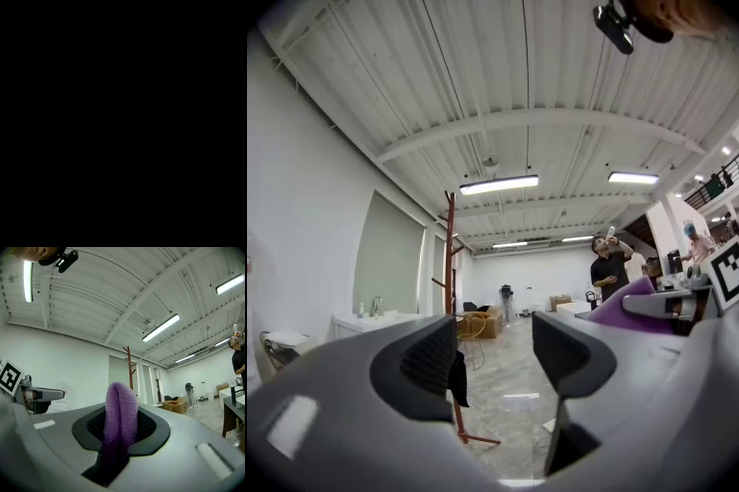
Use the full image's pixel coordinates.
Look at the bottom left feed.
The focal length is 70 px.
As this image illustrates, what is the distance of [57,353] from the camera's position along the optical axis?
151.5 centimetres

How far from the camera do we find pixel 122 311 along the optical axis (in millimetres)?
1404

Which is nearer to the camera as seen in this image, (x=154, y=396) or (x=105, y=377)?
(x=105, y=377)

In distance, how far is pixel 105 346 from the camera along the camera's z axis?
248.6cm

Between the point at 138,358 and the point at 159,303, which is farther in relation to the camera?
the point at 138,358

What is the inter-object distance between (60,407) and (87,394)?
0.708 meters

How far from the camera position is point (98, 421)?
6.7cm

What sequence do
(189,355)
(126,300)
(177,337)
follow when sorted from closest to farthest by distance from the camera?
(126,300)
(177,337)
(189,355)

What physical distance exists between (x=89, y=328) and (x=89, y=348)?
0.610m

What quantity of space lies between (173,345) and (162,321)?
1142mm

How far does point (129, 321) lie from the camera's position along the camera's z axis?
168.3 cm

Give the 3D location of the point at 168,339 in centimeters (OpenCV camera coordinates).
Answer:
(152.6, -96.5, 203.4)

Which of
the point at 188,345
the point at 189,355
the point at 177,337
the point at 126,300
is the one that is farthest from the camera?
the point at 189,355

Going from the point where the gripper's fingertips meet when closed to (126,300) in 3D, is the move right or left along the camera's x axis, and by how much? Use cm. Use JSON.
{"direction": "right", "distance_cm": 8.8}

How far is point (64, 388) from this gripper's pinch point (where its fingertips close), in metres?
1.757

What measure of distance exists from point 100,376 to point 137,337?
1715 mm

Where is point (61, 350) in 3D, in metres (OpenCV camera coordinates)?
(-1.667, -0.503, 1.592)

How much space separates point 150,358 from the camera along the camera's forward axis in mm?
3557

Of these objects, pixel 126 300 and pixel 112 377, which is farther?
pixel 112 377

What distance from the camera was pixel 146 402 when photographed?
2714 millimetres

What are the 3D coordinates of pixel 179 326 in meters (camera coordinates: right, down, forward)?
(1.769, -1.339, 1.680)

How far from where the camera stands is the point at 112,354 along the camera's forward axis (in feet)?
8.405

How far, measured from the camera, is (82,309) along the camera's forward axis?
4.072ft

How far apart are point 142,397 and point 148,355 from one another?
1801 millimetres

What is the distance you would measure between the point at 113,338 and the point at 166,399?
359.3cm

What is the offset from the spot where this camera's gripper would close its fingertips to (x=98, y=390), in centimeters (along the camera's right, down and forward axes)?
(-64.2, 53.6, 178.2)

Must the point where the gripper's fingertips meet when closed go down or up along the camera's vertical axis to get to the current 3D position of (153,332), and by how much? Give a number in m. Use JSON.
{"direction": "up", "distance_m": 0.989}
